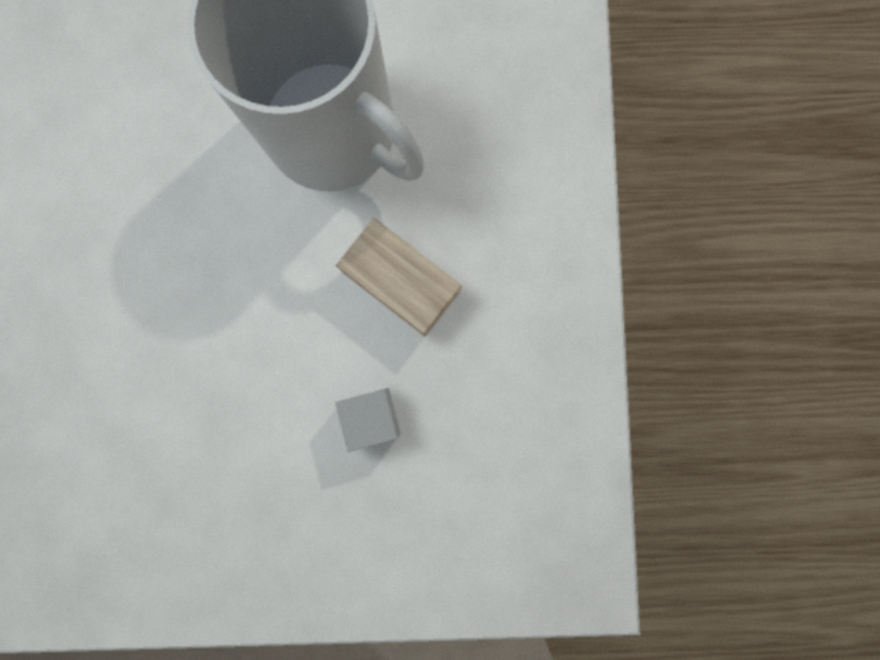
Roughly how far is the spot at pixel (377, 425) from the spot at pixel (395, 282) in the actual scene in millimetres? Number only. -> 83
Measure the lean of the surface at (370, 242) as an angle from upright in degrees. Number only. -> 90
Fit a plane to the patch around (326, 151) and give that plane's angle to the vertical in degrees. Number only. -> 0
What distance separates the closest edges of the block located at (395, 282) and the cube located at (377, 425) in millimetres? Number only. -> 38
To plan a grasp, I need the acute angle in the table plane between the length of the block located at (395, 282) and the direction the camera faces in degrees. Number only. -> 50
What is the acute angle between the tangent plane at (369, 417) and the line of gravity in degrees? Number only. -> 90
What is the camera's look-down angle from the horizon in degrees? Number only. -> 86
